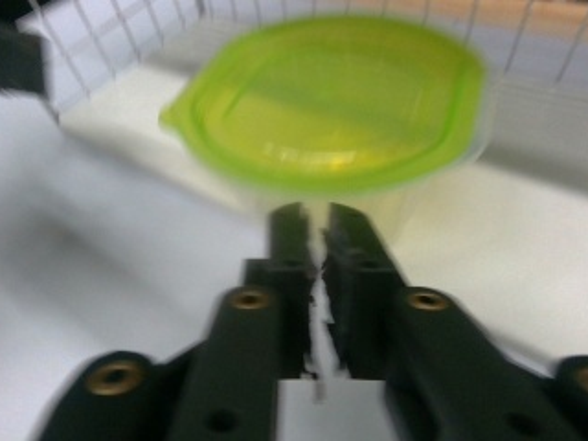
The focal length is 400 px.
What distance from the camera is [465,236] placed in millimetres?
171

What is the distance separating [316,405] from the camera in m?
0.15

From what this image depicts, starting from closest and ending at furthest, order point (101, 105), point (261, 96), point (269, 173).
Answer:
point (269, 173) < point (261, 96) < point (101, 105)

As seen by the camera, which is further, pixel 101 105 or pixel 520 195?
pixel 101 105

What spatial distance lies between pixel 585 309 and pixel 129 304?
185mm

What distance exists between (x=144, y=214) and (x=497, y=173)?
181 mm

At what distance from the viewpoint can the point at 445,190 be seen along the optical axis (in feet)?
0.61

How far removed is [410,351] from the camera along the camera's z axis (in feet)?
0.21

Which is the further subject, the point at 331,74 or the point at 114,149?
the point at 114,149

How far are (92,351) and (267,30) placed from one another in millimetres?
160

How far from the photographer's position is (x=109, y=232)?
0.21 meters

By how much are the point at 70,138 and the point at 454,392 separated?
290 mm

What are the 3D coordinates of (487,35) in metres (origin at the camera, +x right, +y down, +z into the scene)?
(0.129, -0.123, 0.271)

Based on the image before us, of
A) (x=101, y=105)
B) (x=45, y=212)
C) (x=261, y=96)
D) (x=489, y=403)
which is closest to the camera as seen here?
(x=489, y=403)

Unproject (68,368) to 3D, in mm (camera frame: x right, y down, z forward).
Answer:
(-97, 64, 168)

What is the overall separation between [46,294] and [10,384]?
4.3 centimetres

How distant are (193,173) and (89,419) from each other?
0.573 feet

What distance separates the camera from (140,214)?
21.9 cm

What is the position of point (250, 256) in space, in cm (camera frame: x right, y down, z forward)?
(-2.1, 1.7, 19.4)

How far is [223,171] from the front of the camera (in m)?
0.12

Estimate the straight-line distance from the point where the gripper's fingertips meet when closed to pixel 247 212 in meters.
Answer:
0.09

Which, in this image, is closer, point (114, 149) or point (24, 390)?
point (24, 390)

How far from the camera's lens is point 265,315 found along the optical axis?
0.222 feet

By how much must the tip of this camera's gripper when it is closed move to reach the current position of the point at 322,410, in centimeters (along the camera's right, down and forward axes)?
(0.7, 6.4, 3.5)

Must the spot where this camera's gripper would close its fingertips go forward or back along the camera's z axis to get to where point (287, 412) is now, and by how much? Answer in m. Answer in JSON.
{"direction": "forward", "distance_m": 0.036}

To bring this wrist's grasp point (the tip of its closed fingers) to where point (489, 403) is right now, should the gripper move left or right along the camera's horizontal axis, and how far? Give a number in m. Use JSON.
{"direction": "right", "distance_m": 0.021}

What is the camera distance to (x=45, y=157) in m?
0.26
